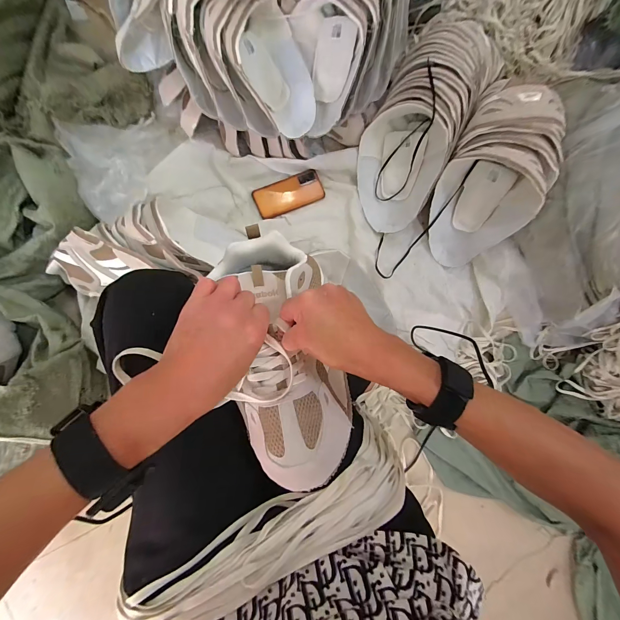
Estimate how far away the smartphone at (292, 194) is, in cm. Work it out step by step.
Edge pixels: (256, 206), (321, 182)
True size across the line of sight ≈ 16.7 cm
Size in the image = √((321 - 256)² + (206 - 182)²) = 69 px
Focal length ≈ 290 px
Depth = focal length × true size / size in the image = 290 × 16.7 / 69 = 70.2 cm
